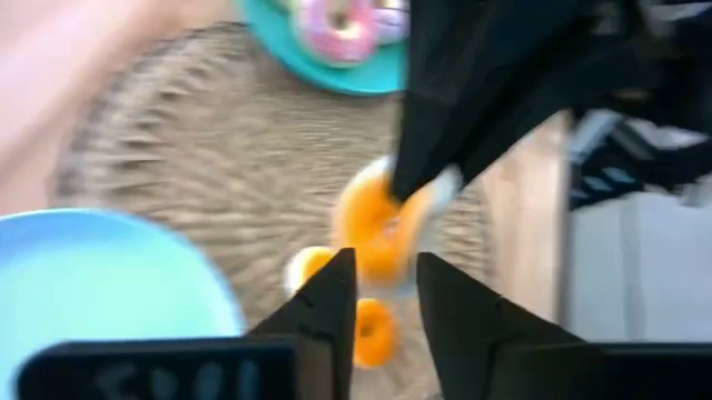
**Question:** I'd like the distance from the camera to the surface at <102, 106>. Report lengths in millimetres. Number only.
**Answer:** 261

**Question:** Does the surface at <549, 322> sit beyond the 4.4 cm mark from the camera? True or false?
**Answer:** True.

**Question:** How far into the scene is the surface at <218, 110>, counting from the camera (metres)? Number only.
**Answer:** 0.302

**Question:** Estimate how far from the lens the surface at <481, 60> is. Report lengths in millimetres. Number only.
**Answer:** 87

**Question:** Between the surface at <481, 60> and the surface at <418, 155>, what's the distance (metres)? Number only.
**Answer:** 0.031

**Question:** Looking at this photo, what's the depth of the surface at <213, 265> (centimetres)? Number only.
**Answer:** 26.1

